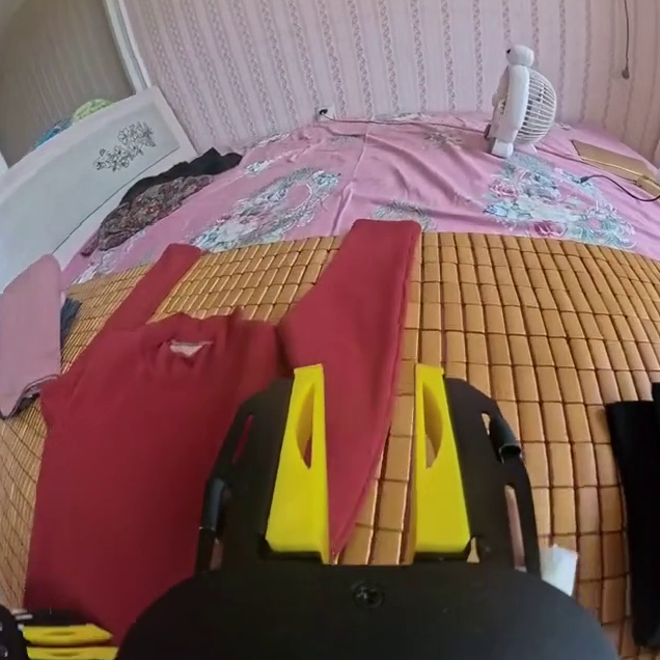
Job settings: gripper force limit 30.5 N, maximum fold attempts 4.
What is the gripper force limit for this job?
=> 30.5 N
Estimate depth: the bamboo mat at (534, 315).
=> Roughly 26.1 cm.
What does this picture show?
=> A gripper with yellow fingers is held over a red long-sleeved top spread out on a tiled mat on a bed, with a pink floral sheet and a small white fan behind it.
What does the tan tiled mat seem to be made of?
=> It seems to be made of bamboo or wood pieces.
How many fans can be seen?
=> There is one fan.
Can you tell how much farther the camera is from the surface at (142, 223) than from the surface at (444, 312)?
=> By about 51.7 cm.
